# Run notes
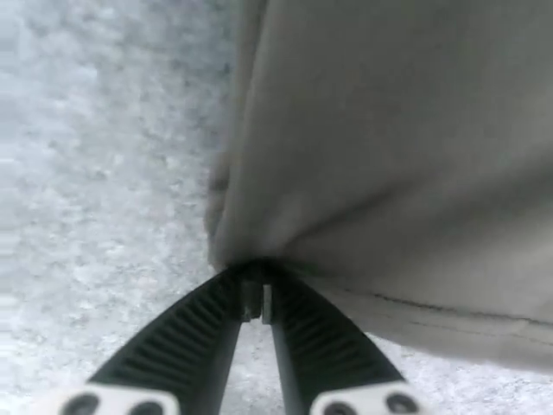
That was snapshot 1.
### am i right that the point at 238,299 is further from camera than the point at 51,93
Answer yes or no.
yes

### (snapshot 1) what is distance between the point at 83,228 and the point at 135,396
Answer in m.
They're about 0.068m apart.

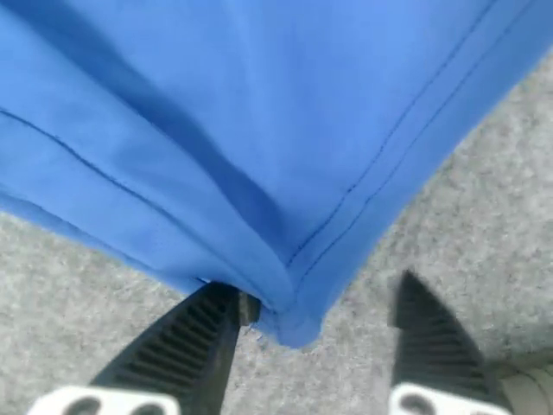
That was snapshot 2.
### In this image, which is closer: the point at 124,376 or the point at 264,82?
The closer one is the point at 124,376.

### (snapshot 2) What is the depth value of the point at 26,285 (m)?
0.134m.

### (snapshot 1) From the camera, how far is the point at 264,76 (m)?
Maybe 0.083m.

